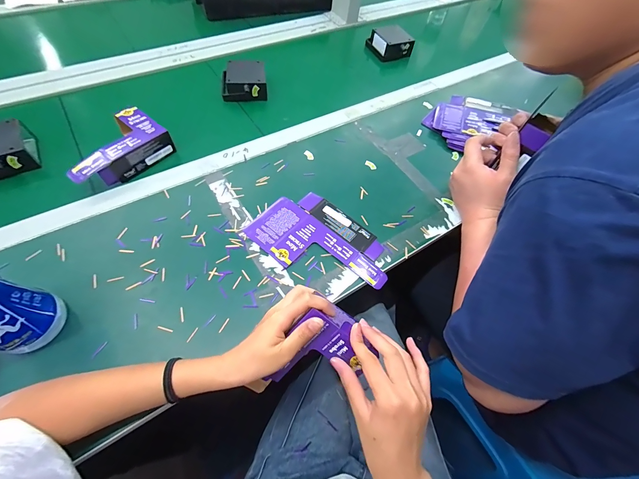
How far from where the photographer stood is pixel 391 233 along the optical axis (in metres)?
0.476

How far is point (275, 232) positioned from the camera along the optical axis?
45.3 cm

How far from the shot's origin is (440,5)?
0.950m

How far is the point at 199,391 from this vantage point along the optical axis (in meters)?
0.299

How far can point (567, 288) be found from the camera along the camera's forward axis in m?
0.271

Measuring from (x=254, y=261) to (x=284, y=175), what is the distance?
17.0 cm

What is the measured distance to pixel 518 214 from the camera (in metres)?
0.306

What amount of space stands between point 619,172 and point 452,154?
1.147 ft

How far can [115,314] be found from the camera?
0.373 m

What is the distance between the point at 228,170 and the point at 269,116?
0.199 m

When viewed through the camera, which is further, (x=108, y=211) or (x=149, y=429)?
(x=149, y=429)

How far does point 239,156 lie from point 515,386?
1.698 feet

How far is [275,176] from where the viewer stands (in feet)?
1.677

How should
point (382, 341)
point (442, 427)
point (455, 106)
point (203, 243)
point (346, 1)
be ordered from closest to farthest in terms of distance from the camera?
point (382, 341), point (203, 243), point (455, 106), point (346, 1), point (442, 427)

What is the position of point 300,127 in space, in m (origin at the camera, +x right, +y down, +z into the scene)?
(-0.036, -0.220, 0.578)

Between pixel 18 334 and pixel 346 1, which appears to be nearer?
pixel 18 334

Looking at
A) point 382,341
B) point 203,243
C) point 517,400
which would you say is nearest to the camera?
point 382,341

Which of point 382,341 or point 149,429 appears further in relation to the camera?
point 149,429

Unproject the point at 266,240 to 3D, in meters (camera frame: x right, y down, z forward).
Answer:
(-0.080, 0.002, 0.444)

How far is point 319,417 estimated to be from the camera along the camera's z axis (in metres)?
0.472

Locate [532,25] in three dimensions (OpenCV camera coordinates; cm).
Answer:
(24.5, -24.7, 33.9)

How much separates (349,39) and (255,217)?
702mm

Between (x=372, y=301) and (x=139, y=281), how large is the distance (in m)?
0.371
